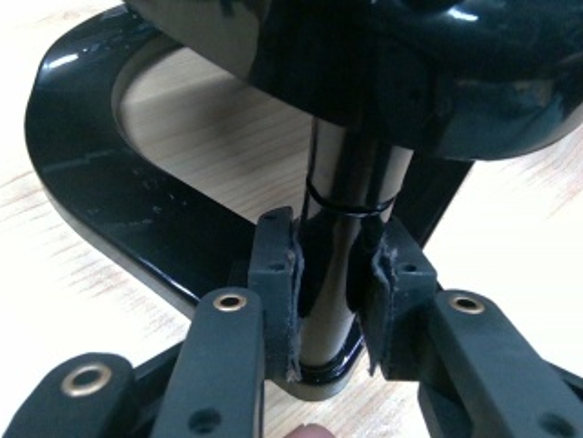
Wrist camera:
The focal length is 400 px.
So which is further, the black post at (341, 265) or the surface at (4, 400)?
The surface at (4, 400)
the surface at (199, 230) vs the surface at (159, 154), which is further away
The surface at (159, 154)
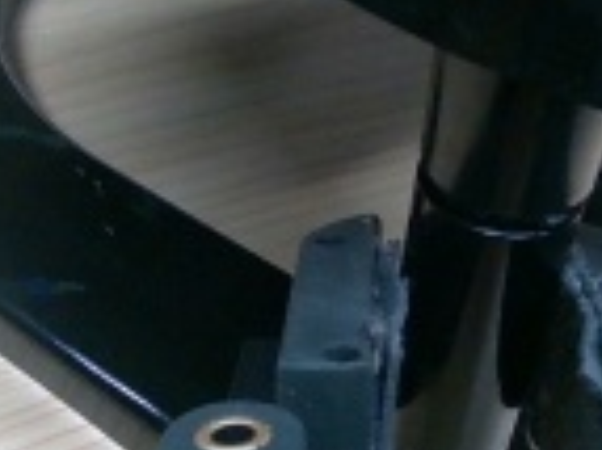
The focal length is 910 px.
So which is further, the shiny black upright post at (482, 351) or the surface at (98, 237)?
The surface at (98, 237)
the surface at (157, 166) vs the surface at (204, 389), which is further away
The surface at (157, 166)
